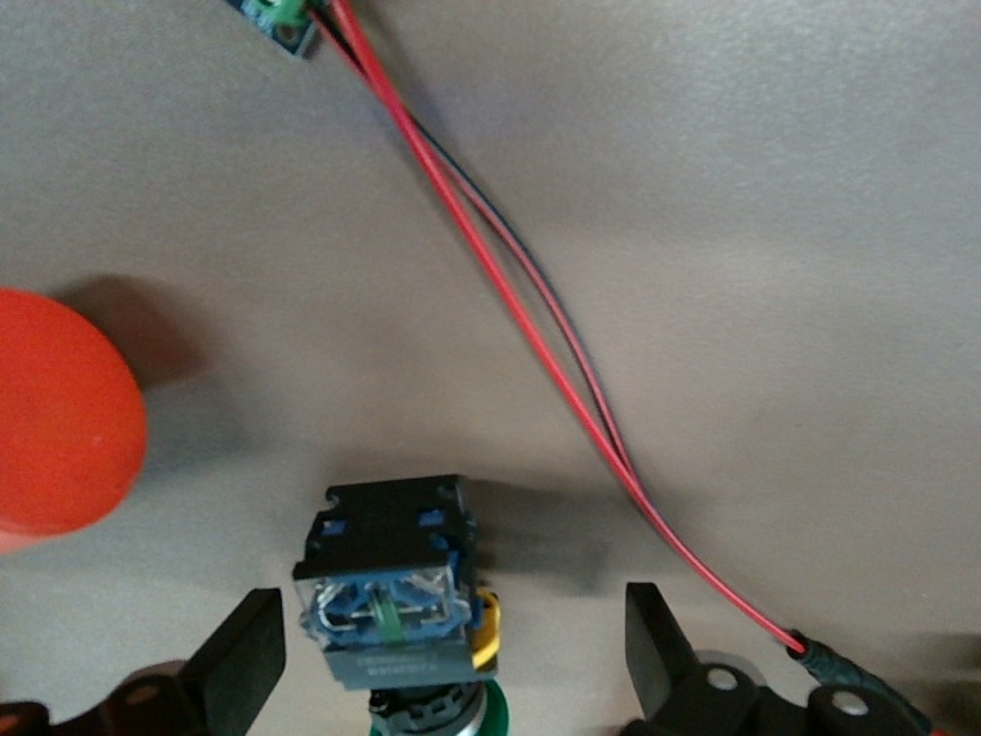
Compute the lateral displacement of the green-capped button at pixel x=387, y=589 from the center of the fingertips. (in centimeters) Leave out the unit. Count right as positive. -1.2
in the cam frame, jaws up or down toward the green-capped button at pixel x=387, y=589 up
